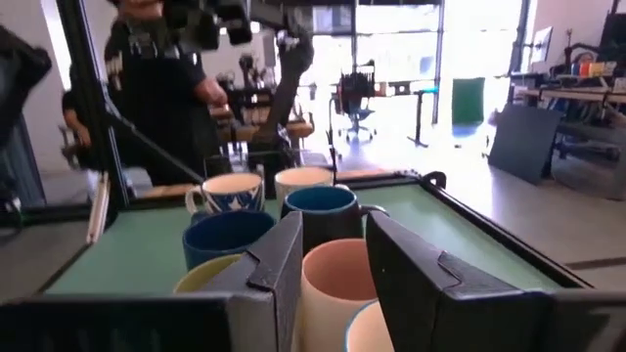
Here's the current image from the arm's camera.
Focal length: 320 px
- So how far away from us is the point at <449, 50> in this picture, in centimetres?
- 436.2 cm
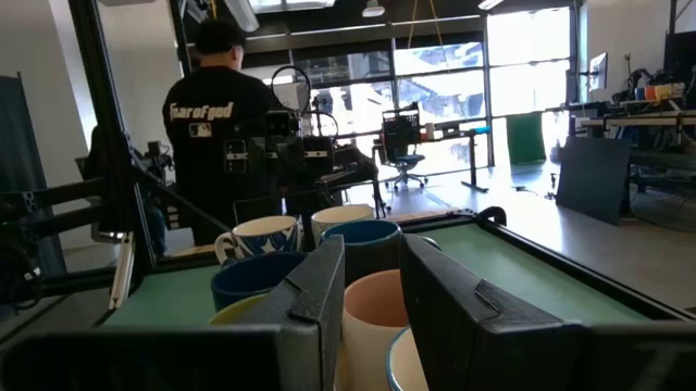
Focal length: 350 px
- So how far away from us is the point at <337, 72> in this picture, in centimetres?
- 463.2 cm
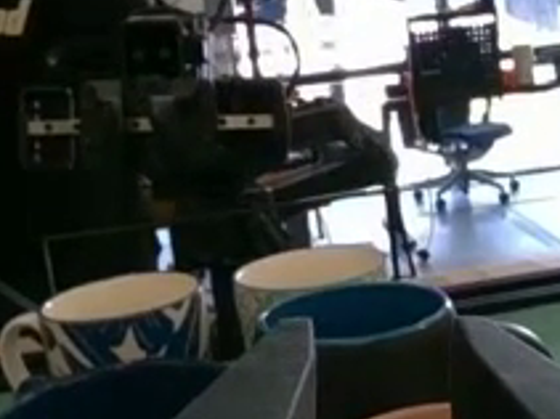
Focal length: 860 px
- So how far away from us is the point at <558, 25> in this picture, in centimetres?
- 475.5 cm
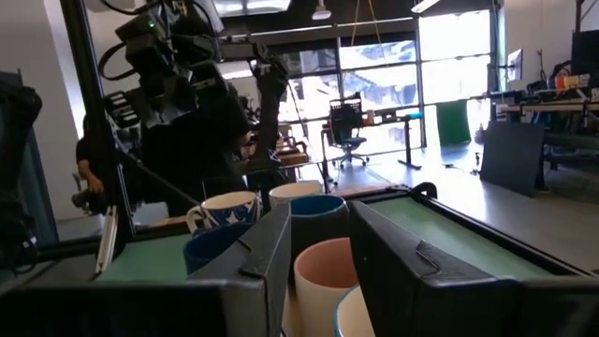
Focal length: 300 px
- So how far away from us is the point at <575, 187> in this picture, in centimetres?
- 323.7 cm
